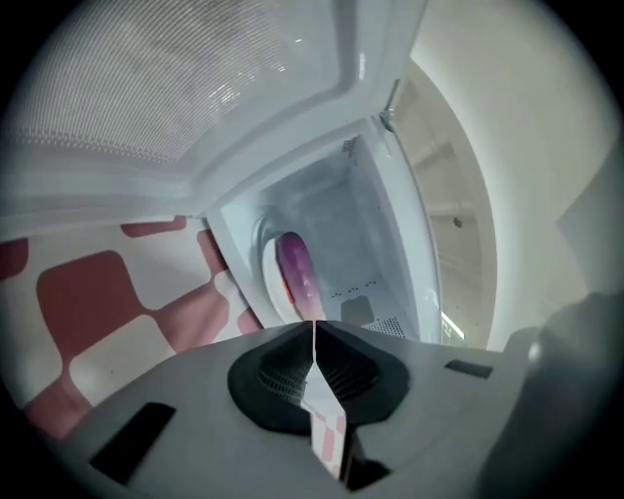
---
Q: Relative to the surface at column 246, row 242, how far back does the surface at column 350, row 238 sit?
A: 20.9 cm
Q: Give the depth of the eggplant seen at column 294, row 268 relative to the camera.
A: 20.1 cm
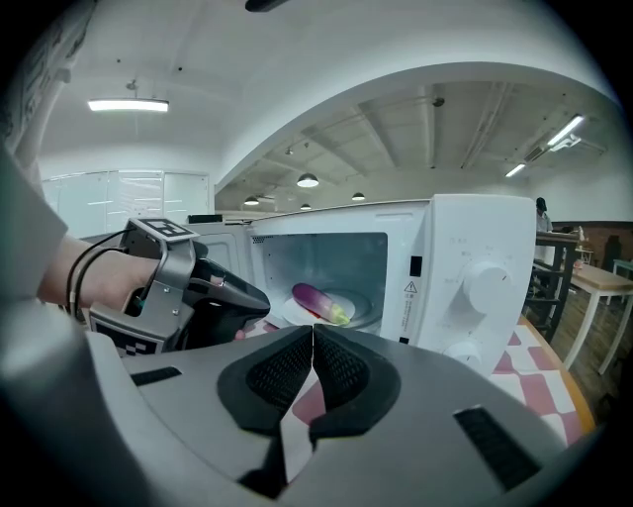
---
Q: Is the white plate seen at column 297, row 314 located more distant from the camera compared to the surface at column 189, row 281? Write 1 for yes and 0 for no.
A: 1
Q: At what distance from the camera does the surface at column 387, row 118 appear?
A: 255.4 cm
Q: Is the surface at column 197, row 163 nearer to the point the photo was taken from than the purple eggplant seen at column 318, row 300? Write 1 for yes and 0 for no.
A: 0
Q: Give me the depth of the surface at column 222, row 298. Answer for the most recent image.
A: 13.9 cm
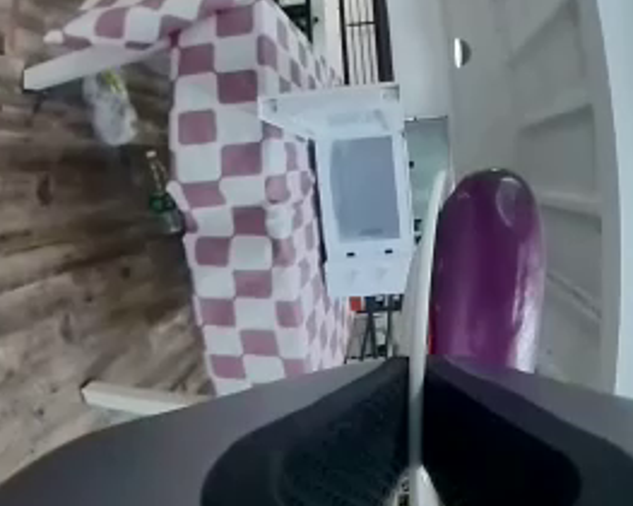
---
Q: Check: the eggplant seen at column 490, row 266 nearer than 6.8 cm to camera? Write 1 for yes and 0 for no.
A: 0
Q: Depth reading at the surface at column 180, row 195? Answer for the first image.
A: 10.4 cm
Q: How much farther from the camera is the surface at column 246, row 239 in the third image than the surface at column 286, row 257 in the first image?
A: 56.5 cm
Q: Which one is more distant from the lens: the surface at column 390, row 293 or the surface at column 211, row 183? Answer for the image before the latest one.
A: the surface at column 211, row 183
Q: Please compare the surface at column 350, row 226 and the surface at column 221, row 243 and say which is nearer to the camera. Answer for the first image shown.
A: the surface at column 221, row 243
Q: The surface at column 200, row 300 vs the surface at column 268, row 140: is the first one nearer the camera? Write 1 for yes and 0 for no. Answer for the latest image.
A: 0
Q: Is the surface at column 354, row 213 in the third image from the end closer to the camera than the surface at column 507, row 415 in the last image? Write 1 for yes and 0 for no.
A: 0
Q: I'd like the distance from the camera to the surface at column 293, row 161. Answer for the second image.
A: 414.6 cm
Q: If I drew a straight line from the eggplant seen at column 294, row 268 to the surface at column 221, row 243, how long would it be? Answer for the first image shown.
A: 10.1 cm
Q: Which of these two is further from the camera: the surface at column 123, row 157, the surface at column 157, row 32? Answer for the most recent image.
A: the surface at column 123, row 157
